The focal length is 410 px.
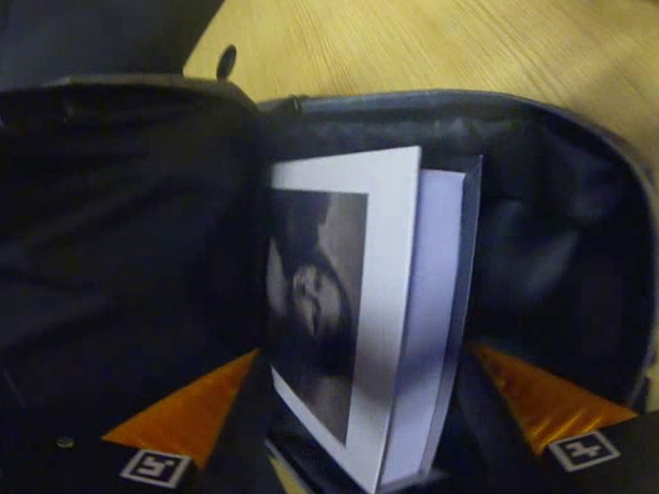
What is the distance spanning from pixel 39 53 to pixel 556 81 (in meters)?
0.65

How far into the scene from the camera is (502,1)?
0.18 meters

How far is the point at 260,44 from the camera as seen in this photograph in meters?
0.41

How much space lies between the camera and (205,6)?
19.22 inches

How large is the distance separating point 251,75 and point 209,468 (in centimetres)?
45.3

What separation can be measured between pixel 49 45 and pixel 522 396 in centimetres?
68.1

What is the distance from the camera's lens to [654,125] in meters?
0.13

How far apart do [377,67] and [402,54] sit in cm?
2.6

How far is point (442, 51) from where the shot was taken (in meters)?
0.23

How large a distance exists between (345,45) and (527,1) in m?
0.17

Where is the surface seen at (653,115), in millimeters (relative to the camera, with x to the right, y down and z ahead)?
(154, -64, 134)

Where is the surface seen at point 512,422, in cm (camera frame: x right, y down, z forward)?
(4.8, 5.6, 9.1)

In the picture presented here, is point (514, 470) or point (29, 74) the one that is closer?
point (514, 470)

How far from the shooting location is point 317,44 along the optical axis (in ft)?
1.07

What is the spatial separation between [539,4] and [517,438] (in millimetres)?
240

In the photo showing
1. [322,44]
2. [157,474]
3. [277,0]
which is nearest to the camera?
[157,474]

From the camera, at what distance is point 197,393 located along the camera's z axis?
0.384 feet

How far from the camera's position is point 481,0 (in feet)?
0.64

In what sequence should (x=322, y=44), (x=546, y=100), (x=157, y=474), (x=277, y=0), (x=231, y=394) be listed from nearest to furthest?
(x=157, y=474) → (x=231, y=394) → (x=546, y=100) → (x=322, y=44) → (x=277, y=0)

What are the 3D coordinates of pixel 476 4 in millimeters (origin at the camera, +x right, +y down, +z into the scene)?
(94, -173, 199)

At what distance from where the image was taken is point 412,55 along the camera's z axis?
24.5cm

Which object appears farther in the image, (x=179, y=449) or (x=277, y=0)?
(x=277, y=0)

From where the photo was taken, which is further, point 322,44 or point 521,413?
point 322,44
